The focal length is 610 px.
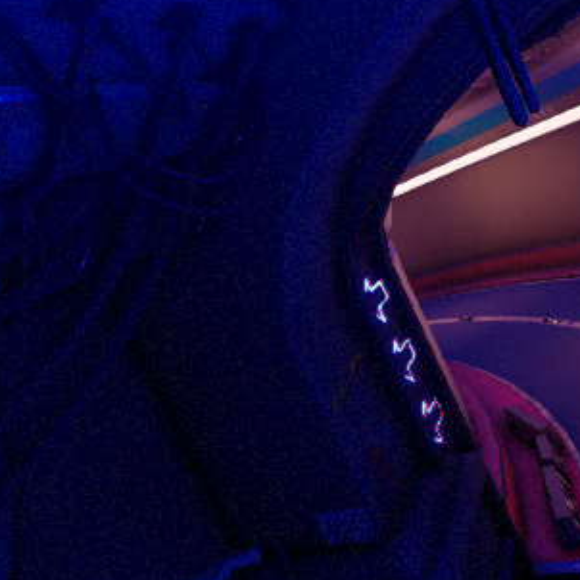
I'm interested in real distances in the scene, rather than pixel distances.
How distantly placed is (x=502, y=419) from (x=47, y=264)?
67.1 ft

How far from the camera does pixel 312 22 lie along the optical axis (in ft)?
26.5

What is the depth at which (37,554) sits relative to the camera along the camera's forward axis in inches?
307

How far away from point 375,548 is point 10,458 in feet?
19.4

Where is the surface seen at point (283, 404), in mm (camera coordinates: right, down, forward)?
(-159, 1859, 9905)

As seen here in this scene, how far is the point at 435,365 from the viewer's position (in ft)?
45.5

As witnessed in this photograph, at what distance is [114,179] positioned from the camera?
6.80m

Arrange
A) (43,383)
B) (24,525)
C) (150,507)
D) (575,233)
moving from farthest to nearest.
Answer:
(575,233) > (150,507) > (24,525) > (43,383)

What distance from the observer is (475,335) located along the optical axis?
34360 millimetres

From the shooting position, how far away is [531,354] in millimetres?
28426

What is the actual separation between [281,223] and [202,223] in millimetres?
1246

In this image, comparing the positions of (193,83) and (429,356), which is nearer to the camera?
(193,83)

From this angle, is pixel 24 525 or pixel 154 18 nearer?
pixel 154 18

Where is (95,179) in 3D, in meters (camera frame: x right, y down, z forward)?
(-2.19, -1.22, 6.66)

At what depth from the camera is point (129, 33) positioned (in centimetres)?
603

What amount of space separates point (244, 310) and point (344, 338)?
2.33 metres

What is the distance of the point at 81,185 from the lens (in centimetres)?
644

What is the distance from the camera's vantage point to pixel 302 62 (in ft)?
27.1

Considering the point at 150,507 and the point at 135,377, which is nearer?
the point at 150,507

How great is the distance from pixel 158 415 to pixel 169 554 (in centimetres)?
234

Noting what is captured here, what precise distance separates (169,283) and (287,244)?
2.18 meters

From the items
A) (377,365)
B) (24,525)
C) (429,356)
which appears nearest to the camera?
(24,525)

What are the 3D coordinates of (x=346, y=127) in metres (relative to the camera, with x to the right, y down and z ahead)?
(0.76, -2.35, 9.34)
